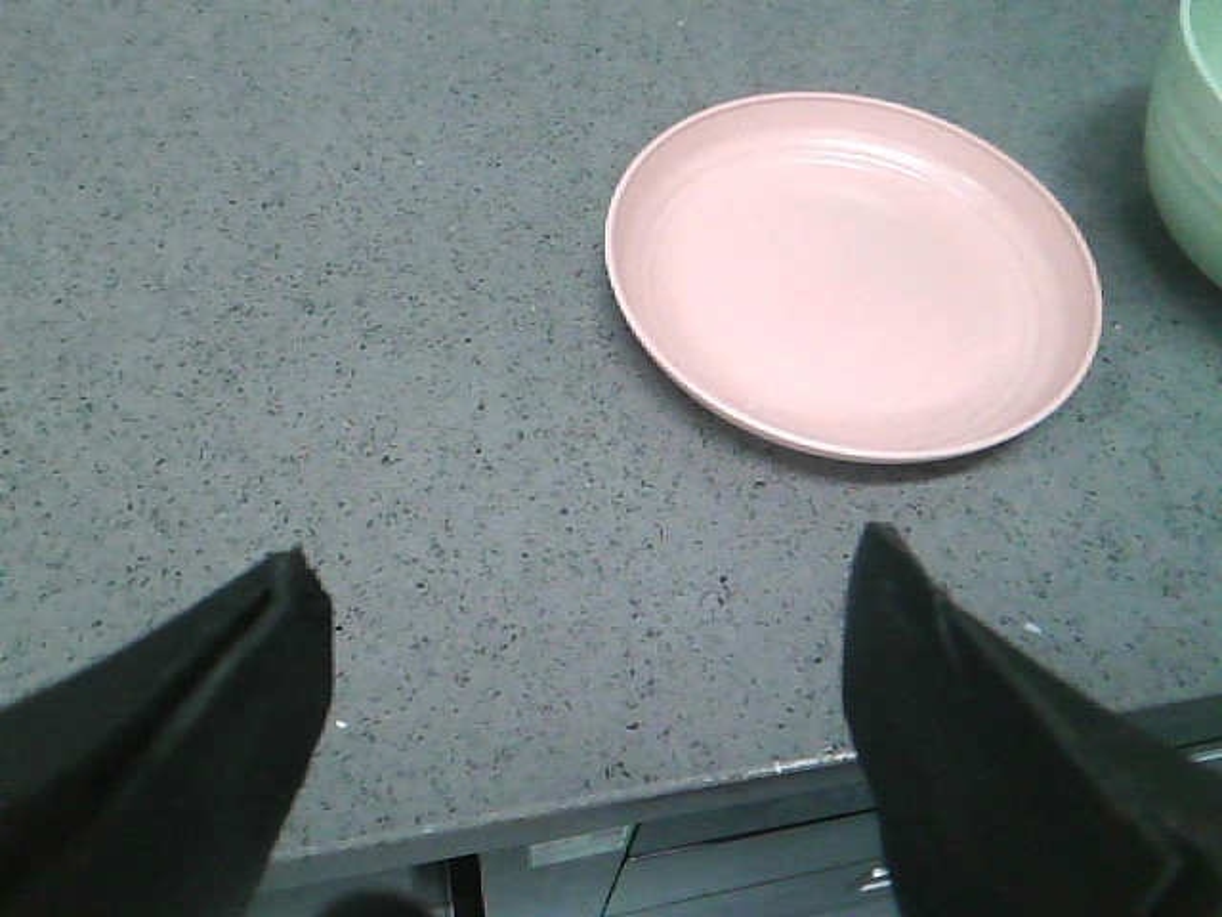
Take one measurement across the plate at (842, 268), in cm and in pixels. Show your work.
Physical span ≈ 19.4 cm
Edge pixels: (607, 217), (1098, 339)
Apparent span = √((1098 − 607)² + (339 − 217)²) = 506 px
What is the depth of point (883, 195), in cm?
42.6
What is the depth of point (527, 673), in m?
0.30
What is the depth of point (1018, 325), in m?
0.38
